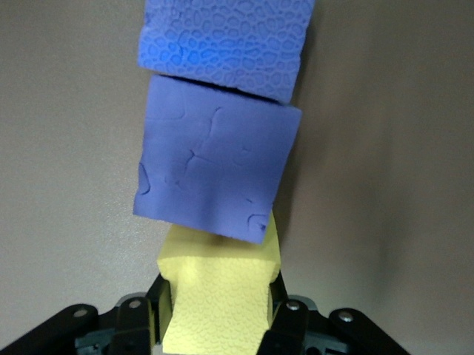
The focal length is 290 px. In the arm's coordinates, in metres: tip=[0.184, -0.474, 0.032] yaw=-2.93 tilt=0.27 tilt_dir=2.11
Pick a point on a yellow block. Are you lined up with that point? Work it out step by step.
Yellow block: at (219, 275)
Going straight down, the gripper lands at: (221, 288)
Error right in the image ≈ 0.000 m
Error up in the image ≈ 0.027 m
Image right, in the arm's axes = (cos(yaw), sin(yaw)) = (cos(-2.93), sin(-2.93)) = (-0.978, -0.210)
Image up, in the arm's axes = (-sin(yaw), cos(yaw)) = (0.210, -0.978)
Move = error right × image right + error up × image up = 0.000 × (-0.978, -0.210) + 0.027 × (0.210, -0.978) = (0.006, -0.026) m
Target = tip + move = (0.184, -0.474) + (0.006, -0.026) = (0.190, -0.500) m
Distance to move = √(0.006² + (-0.026)²) = 0.027 m
Lined up (within 0.02 m)? 0.027 ≥ 0.02, so no
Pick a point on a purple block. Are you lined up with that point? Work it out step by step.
Purple block: at (218, 146)
Going straight down, the gripper lands at: (221, 288)
Error right in the image ≈ 0.001 m
Error up in the image ≈ 0.088 m
Image right, in the arm's axes = (cos(yaw), sin(yaw)) = (cos(-2.93), sin(-2.93)) = (-0.978, -0.210)
Image up, in the arm's axes = (-sin(yaw), cos(yaw)) = (0.210, -0.978)
Move = error right × image right + error up × image up = 0.001 × (-0.978, -0.210) + 0.088 × (0.210, -0.978) = (0.018, -0.086) m
Target = tip + move = (0.184, -0.474) + (0.018, -0.086) = (0.202, -0.560) m
Distance to move = √(0.018² + (-0.086)²) = 0.088 m
Lined up (within 0.02 m)? 0.088 ≥ 0.02, so no
